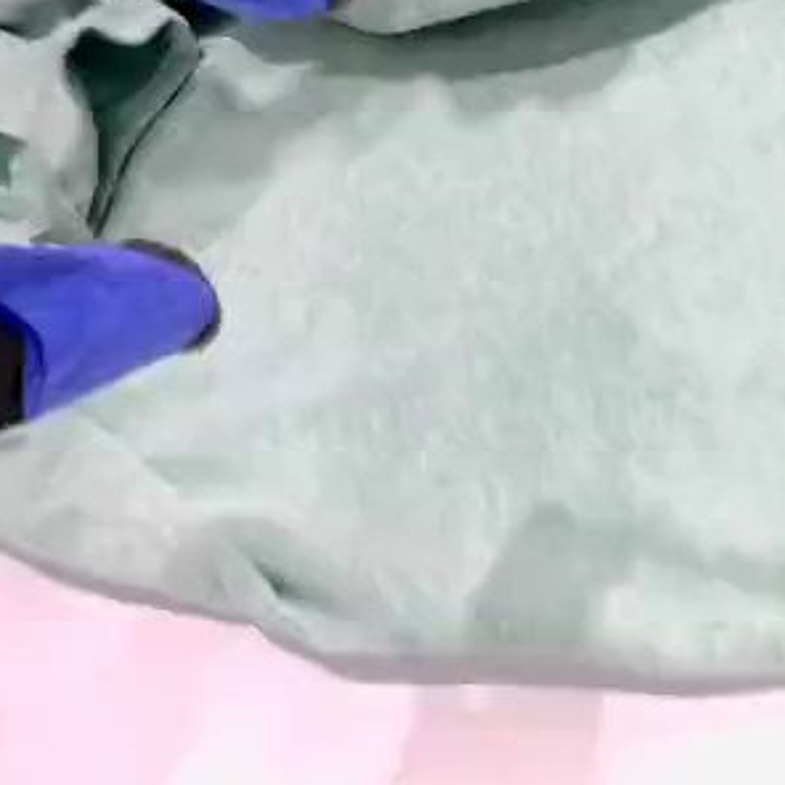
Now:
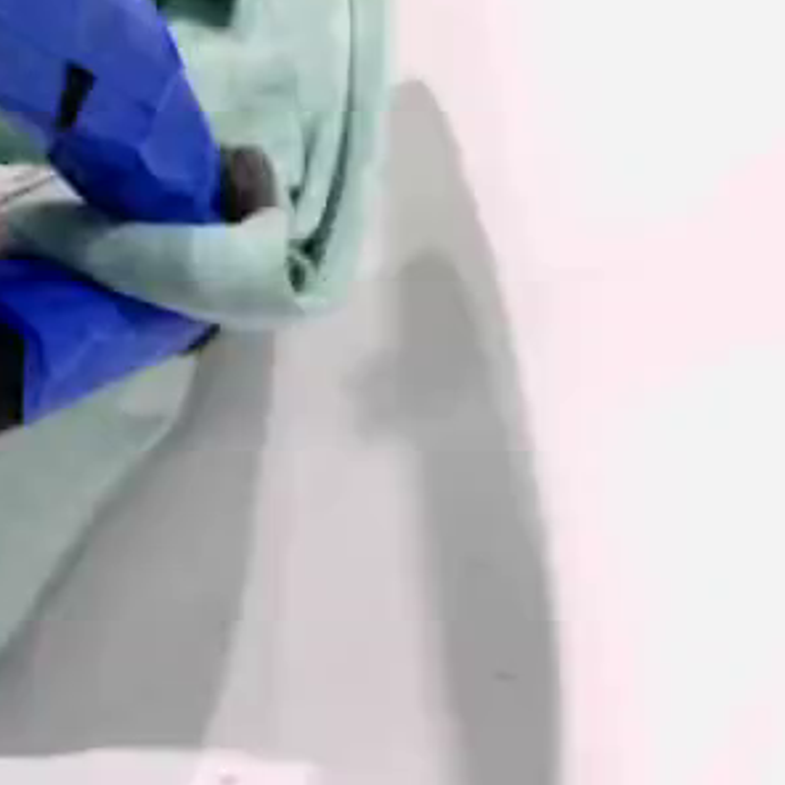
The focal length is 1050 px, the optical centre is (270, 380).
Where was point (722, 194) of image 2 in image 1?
out of view
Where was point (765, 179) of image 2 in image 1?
out of view
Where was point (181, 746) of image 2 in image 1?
out of view
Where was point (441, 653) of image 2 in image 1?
out of view
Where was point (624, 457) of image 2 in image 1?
out of view
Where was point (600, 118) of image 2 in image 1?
out of view
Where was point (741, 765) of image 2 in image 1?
out of view
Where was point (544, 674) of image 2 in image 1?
out of view
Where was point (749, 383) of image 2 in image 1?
out of view
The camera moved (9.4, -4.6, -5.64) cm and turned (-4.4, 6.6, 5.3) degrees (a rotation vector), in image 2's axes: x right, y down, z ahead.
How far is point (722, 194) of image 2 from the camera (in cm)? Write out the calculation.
In image 1: out of view, so can't triangulate
Estimated depth ≈ 15.3 cm
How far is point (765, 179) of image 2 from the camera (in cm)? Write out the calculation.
In image 1: out of view, so can't triangulate
Estimated depth ≈ 15.1 cm
